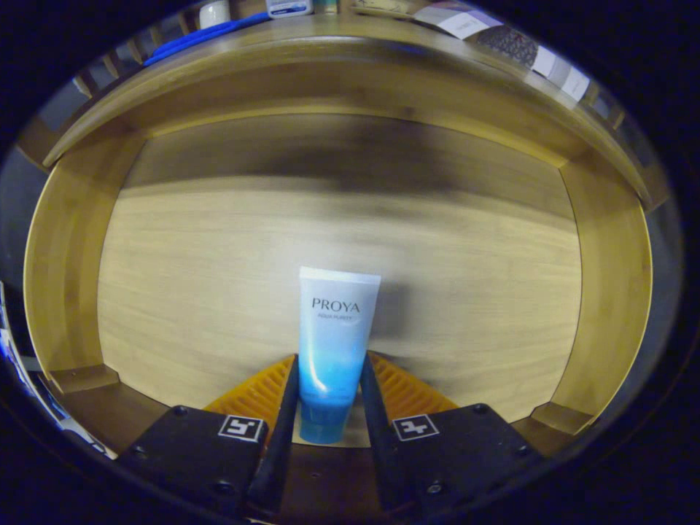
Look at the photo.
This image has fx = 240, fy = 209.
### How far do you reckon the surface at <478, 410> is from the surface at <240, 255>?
168 millimeters

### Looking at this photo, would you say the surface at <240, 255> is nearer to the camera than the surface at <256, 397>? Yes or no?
no

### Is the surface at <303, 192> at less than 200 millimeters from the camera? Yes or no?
yes

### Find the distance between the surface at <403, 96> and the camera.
136 millimeters

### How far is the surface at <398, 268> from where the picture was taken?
149 millimeters

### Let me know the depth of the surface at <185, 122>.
150 millimeters

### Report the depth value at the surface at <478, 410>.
63 millimeters

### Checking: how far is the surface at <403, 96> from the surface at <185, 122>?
212 millimeters

